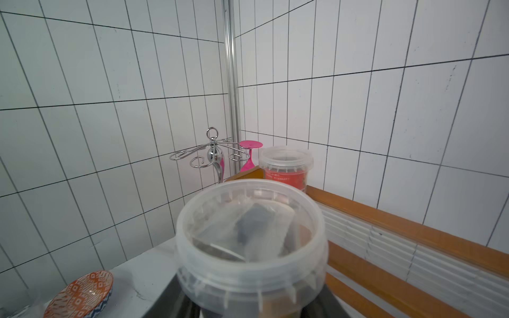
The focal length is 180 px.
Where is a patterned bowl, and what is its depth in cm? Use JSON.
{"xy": [80, 301], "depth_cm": 39.8}
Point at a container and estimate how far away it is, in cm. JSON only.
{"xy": [285, 163], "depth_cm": 20.8}
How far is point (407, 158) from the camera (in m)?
0.353
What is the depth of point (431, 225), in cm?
34.7
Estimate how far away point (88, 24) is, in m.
0.436
